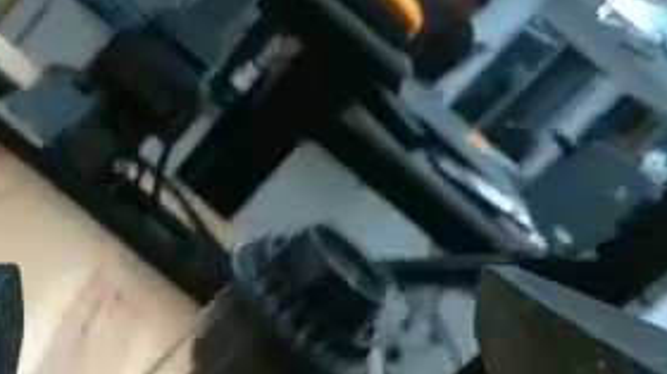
Give me the depth of the point at (348, 337). Report lengths in inches. -> The point at (348, 337) sits about 8.8 inches away.
farther from camera: the point at (244, 8) or the point at (279, 89)? -> The farther one is the point at (279, 89).
What's the depth to the point at (210, 179) (inches)? -> That's 37.5 inches.
For the log: distance between the point at (520, 103) and the point at (348, 337) (inches)? -> Straight line: 169.0 inches.
Find the real distance, not the image one, between the point at (294, 182) and the point at (420, 129). Report lengths in inches. -> Somewhere around 6.6 inches.
